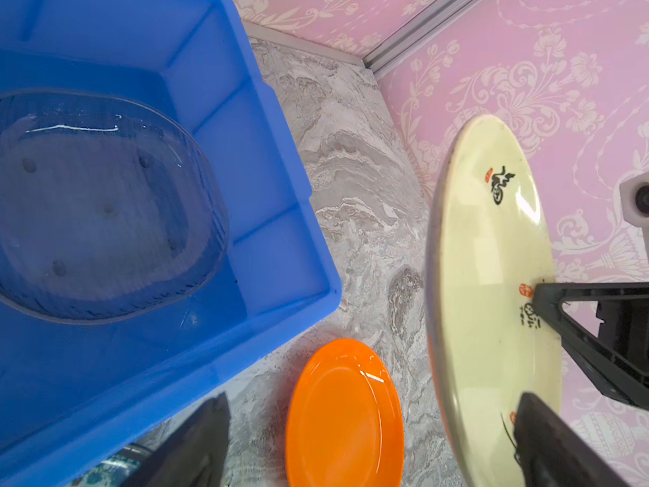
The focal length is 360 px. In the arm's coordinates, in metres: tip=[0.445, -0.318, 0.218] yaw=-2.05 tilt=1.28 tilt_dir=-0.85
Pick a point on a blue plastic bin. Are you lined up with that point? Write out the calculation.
Blue plastic bin: at (12, 1)
Going straight down, the gripper lands at: (102, 451)
Offset right in the image ≈ -0.139 m
Offset up in the image ≈ 0.195 m
Image right, in the arm's axes = (cos(yaw), sin(yaw)) = (cos(-2.05), sin(-2.05)) = (-0.461, -0.887)
Image up, in the arm's axes = (-sin(yaw), cos(yaw)) = (0.887, -0.461)
Move = offset right · image right + offset up · image up = -0.139 · (-0.461, -0.887) + 0.195 · (0.887, -0.461) = (0.237, 0.033) m
Target = tip + move = (0.445, -0.318) + (0.237, 0.033) = (0.682, -0.285) m
Length of the move = √(0.237² + 0.033²) = 0.239 m
Lined up (within 0.02 m)? 0.239 ≥ 0.02, so no
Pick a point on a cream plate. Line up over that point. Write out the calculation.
Cream plate: at (490, 309)
Going straight down, the gripper lands at: (102, 451)
Offset right in the image ≈ 0.080 m
Offset up in the image ≈ 0.048 m
Image right, in the arm's axes = (cos(yaw), sin(yaw)) = (cos(-2.05), sin(-2.05)) = (-0.461, -0.887)
Image up, in the arm's axes = (-sin(yaw), cos(yaw)) = (0.887, -0.461)
Move = offset right · image right + offset up · image up = 0.080 · (-0.461, -0.887) + 0.048 · (0.887, -0.461) = (0.006, -0.093) m
Target = tip + move = (0.445, -0.318) + (0.006, -0.093) = (0.451, -0.411) m
Length of the move = √(0.006² + (-0.093)²) = 0.093 m
Lined up already (within 0.02 m)? 0.093 ≥ 0.02, so no
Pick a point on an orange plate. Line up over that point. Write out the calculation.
Orange plate: at (346, 428)
Going straight down, the gripper lands at: (102, 451)
Offset right in the image ≈ 0.197 m
Offset up in the image ≈ 0.027 m
Image right, in the arm's axes = (cos(yaw), sin(yaw)) = (cos(-2.05), sin(-2.05)) = (-0.461, -0.887)
Image up, in the arm's axes = (-sin(yaw), cos(yaw)) = (0.887, -0.461)
Move = offset right · image right + offset up · image up = 0.197 · (-0.461, -0.887) + 0.027 · (0.887, -0.461) = (-0.067, -0.187) m
Target = tip + move = (0.445, -0.318) + (-0.067, -0.187) = (0.378, -0.505) m
Length of the move = √((-0.067)² + (-0.187)²) = 0.199 m
Lined up already (within 0.02 m)? 0.199 ≥ 0.02, so no
